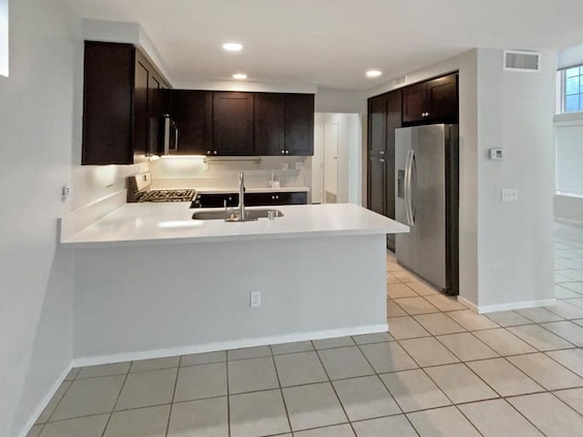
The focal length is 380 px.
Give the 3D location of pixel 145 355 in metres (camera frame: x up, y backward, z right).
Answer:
(-0.93, -2.56, -0.99)

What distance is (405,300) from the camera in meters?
3.62

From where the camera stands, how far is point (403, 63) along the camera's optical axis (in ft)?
12.5

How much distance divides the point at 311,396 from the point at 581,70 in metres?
8.59

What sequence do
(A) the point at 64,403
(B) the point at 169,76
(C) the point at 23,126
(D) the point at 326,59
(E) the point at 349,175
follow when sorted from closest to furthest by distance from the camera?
(C) the point at 23,126 → (A) the point at 64,403 → (D) the point at 326,59 → (B) the point at 169,76 → (E) the point at 349,175

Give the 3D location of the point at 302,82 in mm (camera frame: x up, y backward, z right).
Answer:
(1740, -4767, 137)

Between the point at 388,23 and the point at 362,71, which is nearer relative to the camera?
the point at 388,23

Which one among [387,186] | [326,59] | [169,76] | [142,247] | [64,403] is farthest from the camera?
[387,186]

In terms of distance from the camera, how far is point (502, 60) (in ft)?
10.6

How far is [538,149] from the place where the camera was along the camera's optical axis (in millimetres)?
3390

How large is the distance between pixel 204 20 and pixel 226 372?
235 centimetres

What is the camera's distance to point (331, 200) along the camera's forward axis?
343 inches

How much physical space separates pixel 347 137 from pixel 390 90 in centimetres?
259

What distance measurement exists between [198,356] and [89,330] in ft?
2.42

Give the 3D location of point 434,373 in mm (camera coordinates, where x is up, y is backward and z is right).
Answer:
(-965, -2381, 891)

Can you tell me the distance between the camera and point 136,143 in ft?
8.92

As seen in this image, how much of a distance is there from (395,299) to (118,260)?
8.13ft

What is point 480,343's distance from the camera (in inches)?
110

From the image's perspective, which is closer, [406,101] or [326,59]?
[326,59]

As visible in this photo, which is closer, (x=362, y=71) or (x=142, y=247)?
(x=142, y=247)

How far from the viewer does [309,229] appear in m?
2.56

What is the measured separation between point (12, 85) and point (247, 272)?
1705mm

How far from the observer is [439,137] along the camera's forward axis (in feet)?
11.9
